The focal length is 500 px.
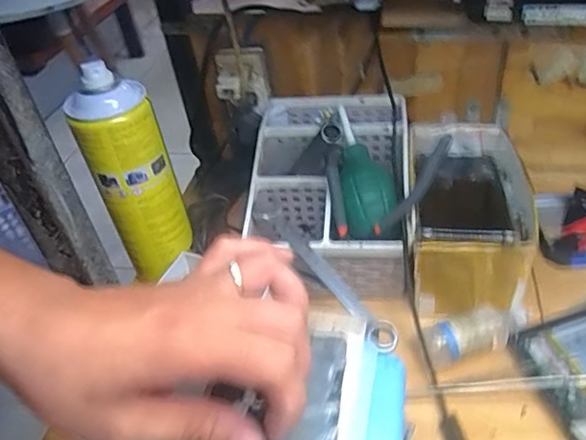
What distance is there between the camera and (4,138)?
328mm

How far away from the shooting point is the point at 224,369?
233 millimetres

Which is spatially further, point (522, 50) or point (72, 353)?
point (522, 50)

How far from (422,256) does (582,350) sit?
14.8 centimetres

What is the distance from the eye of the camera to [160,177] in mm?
446

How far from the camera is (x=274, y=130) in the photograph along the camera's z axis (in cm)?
52.7

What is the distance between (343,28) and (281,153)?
146 millimetres

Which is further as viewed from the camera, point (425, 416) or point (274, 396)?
point (425, 416)

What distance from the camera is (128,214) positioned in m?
0.46

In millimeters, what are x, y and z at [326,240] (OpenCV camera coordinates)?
(30, 17, 436)

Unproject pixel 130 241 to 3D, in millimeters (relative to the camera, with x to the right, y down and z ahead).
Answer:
(-147, 18, 479)

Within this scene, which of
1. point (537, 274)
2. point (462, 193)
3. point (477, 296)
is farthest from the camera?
point (462, 193)

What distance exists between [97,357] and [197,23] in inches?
16.10

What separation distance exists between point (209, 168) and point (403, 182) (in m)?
0.29

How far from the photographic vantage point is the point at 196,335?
23.7 cm

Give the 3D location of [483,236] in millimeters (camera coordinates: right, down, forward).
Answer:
(149, 12, 383)

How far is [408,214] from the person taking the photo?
428 mm

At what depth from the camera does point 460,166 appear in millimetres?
523

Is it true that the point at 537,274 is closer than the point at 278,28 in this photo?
Yes

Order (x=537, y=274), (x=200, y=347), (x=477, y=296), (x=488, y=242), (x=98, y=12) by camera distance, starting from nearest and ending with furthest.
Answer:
1. (x=200, y=347)
2. (x=488, y=242)
3. (x=477, y=296)
4. (x=537, y=274)
5. (x=98, y=12)

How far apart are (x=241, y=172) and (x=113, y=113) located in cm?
24.2

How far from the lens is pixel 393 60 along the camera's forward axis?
53.7 cm
